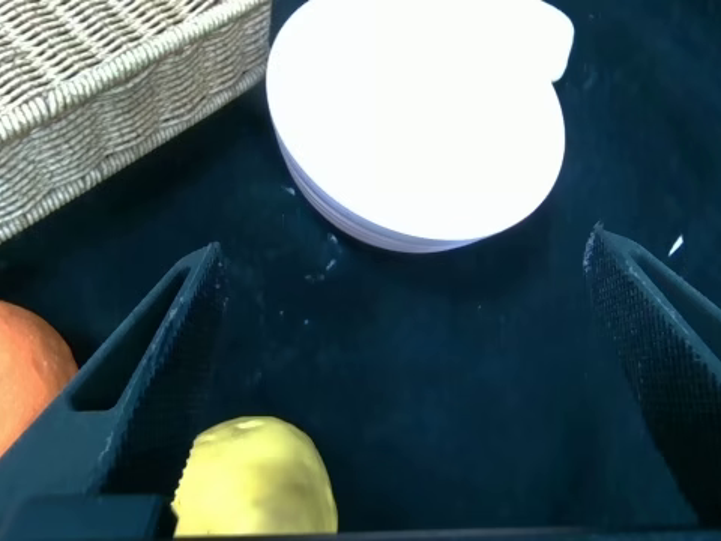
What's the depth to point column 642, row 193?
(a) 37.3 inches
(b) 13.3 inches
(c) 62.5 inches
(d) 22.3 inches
b
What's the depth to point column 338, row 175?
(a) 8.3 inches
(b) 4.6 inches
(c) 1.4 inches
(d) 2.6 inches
a
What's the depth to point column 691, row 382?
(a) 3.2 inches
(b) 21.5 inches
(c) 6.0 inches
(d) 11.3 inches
a
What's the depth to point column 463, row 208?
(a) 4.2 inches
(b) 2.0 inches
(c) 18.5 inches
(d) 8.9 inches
d
